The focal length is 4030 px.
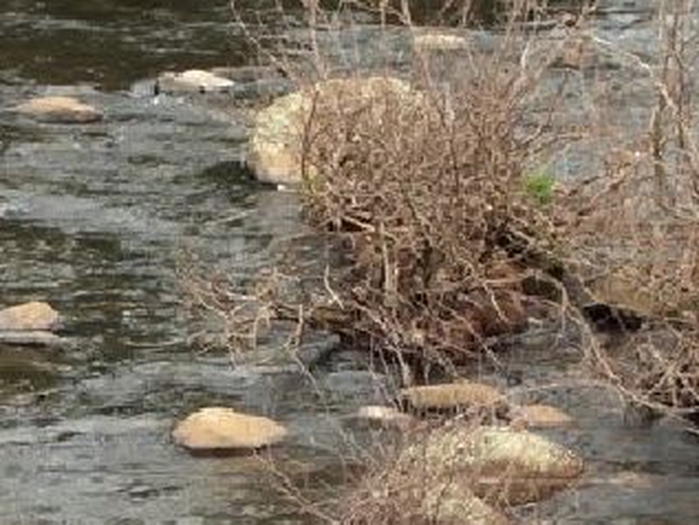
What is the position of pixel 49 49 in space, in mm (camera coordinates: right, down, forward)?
(-1428, -1014, 19162)

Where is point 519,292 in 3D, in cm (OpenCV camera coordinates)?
(58, 10, 1379)

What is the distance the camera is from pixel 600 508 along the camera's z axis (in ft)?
39.2

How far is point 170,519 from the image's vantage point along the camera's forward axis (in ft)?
38.7

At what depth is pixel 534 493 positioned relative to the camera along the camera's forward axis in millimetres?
11991

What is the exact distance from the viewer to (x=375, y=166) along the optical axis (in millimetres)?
13491

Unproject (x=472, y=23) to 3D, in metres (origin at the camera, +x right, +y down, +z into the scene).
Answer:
(0.58, -1.12, 19.01)

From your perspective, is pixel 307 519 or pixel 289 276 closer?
pixel 307 519

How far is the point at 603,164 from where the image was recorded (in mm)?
13748

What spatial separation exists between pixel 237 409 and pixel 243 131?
435 cm

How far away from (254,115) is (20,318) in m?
2.76

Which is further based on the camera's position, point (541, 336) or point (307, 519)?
point (541, 336)

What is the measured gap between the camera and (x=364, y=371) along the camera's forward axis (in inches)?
533

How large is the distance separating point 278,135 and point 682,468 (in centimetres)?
420

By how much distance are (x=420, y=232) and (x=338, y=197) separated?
1.84 ft

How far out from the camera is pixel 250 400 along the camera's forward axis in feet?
43.1

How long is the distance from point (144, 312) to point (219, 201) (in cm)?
180

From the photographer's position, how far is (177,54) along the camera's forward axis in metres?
19.1

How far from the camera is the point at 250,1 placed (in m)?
20.4

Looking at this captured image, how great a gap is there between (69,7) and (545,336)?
695 centimetres
